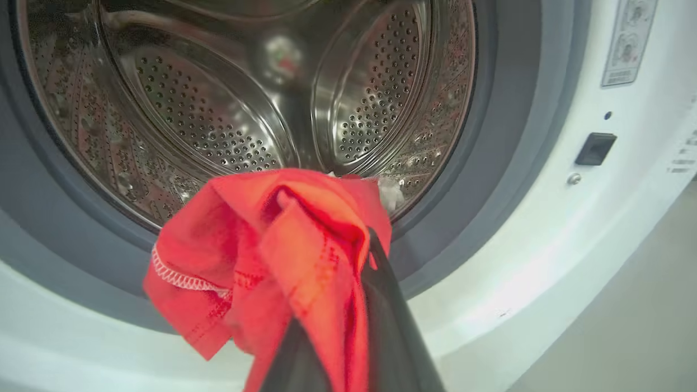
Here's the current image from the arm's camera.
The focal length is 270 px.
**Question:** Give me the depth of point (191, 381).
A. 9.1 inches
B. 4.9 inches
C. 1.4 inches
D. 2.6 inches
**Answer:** A.

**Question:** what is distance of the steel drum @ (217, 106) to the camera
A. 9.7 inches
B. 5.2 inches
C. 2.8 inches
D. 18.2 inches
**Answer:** D.

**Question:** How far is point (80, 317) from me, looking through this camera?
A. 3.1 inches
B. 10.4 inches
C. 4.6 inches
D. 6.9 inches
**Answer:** D.

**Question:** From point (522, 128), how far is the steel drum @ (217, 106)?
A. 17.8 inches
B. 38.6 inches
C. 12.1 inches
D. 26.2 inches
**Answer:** A.

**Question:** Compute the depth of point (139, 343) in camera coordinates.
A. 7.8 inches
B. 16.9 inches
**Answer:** A.

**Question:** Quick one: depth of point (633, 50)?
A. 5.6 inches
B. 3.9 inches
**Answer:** A.

